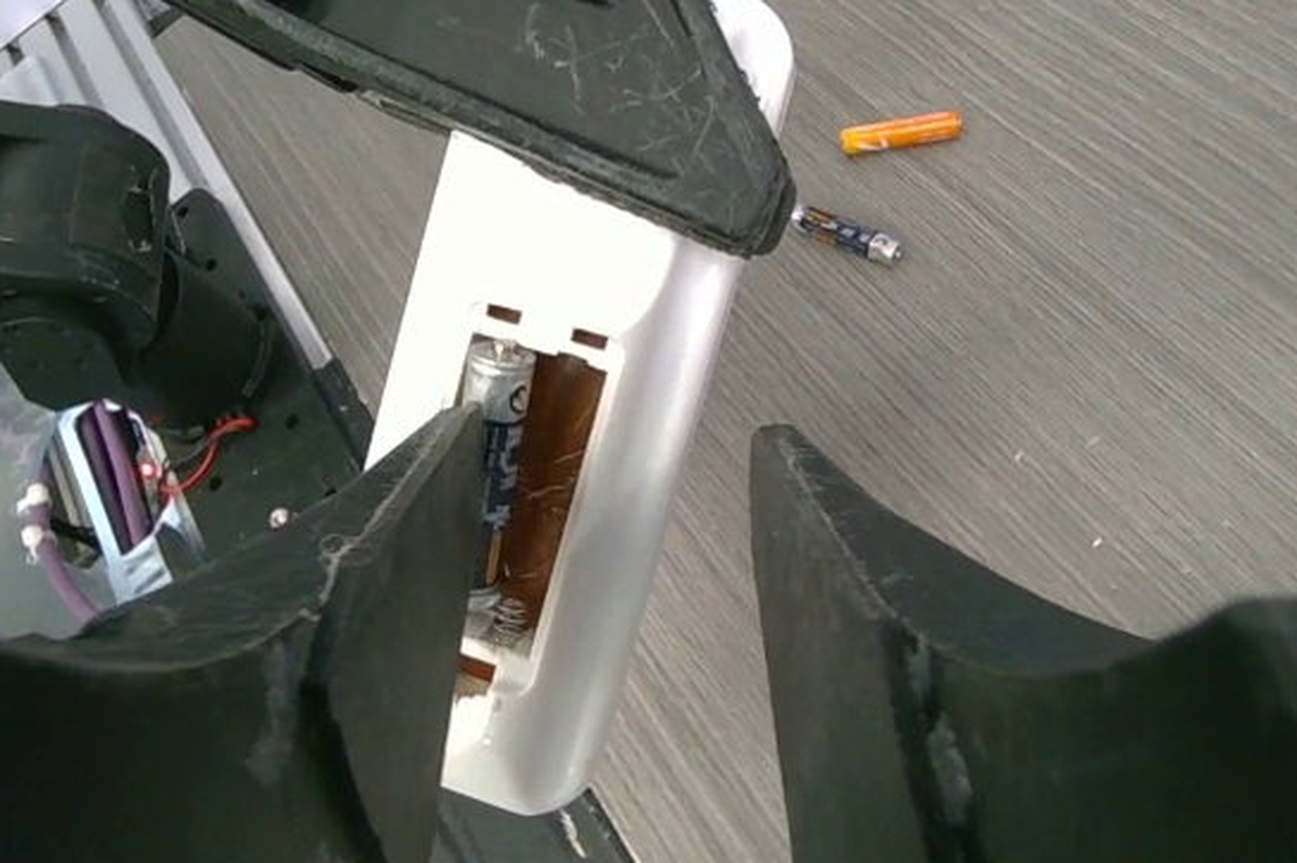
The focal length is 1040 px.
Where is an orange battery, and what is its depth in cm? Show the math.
Pixel: (926, 129)
Edges: (843, 141), (958, 124)
Size in the image = √((958 − 843)² + (141 − 124)²) = 116 px
True size ≈ 4.2 cm
Distance from the camera = focal length × true size / size in the image = 1040 × 4.2 / 116 = 37.7 cm
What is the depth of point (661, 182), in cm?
14.0
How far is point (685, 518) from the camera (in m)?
0.36
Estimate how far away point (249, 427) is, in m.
0.42
